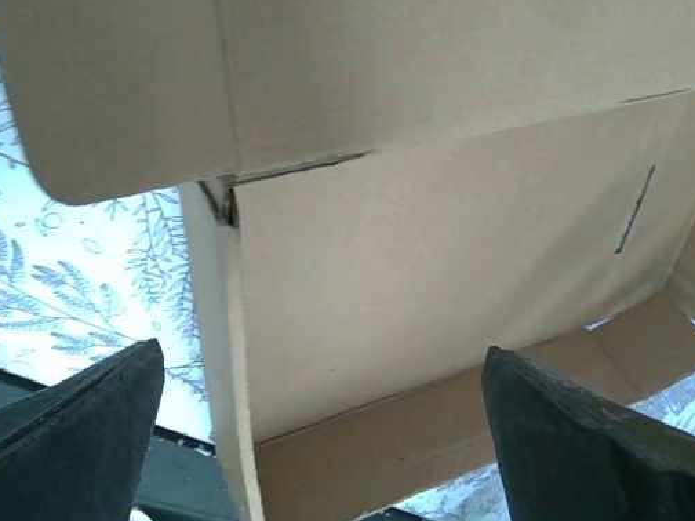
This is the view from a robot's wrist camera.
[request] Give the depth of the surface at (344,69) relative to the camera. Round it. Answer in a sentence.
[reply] The depth of the surface at (344,69) is 15 cm.
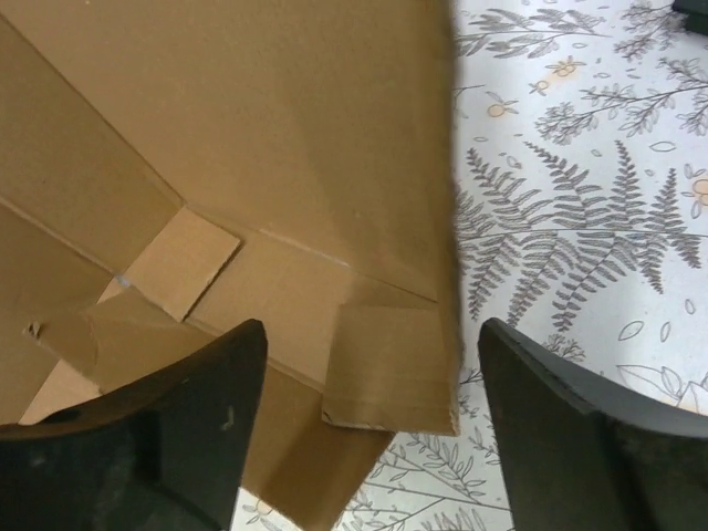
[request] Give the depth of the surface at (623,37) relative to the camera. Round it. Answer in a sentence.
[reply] The depth of the surface at (623,37) is 25 cm.
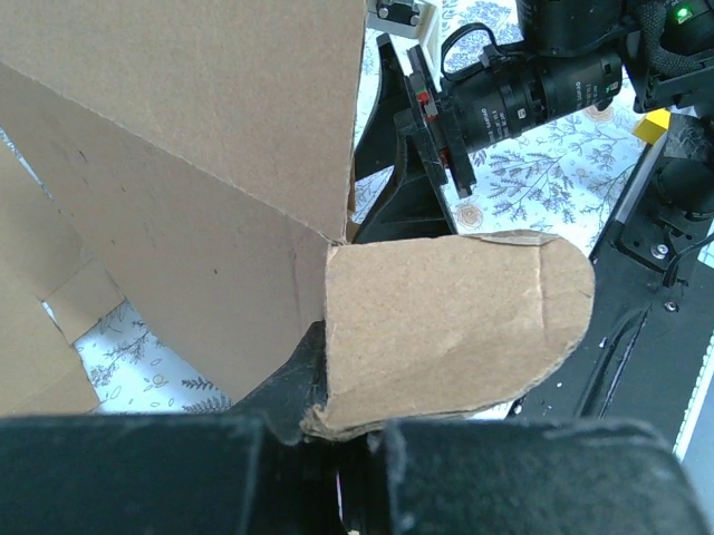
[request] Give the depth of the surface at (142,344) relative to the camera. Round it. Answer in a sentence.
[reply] The depth of the surface at (142,344) is 38 cm.
